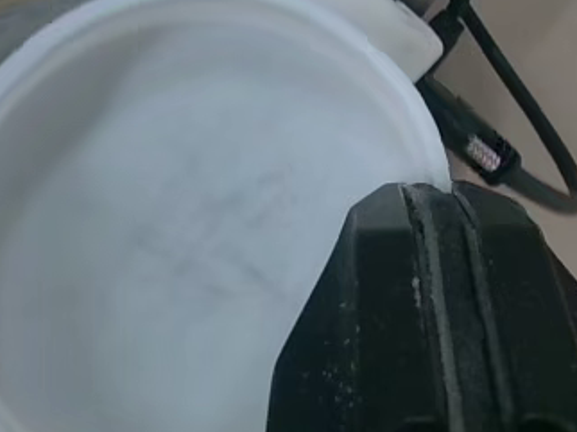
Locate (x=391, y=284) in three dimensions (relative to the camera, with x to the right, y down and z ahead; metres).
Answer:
(0.010, 0.006, 0.067)

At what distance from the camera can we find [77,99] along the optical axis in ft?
0.32

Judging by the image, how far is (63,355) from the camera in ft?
0.33

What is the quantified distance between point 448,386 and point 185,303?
2.20 inches

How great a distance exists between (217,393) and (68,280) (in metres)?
0.03

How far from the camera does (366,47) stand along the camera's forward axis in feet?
0.31

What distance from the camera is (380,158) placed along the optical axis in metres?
0.10

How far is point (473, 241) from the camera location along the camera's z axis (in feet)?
0.23

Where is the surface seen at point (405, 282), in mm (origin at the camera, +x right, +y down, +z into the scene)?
(11, 6, 67)

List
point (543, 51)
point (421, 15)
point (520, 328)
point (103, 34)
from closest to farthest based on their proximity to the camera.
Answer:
point (520, 328), point (103, 34), point (421, 15), point (543, 51)

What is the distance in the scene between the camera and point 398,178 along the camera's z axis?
100mm

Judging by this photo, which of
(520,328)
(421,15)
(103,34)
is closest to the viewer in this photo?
(520,328)

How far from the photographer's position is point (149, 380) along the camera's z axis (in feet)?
0.34

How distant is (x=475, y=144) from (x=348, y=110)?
0.324 ft

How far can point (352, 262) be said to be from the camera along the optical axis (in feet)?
0.23

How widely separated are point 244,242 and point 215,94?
0.02 metres

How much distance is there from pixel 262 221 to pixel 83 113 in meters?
0.03

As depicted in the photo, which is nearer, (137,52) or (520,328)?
(520,328)

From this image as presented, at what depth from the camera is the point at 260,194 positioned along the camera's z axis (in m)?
0.11

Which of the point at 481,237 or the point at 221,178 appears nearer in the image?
the point at 481,237

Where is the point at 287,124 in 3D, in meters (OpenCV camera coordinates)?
(0.000, -0.014, 0.104)

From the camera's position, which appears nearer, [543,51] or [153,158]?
[153,158]
